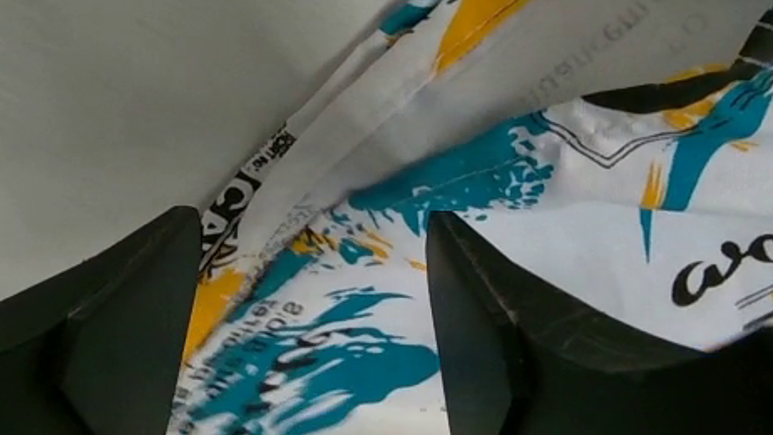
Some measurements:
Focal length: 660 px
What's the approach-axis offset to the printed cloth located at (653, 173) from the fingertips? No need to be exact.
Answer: 2 cm
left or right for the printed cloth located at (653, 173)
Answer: right
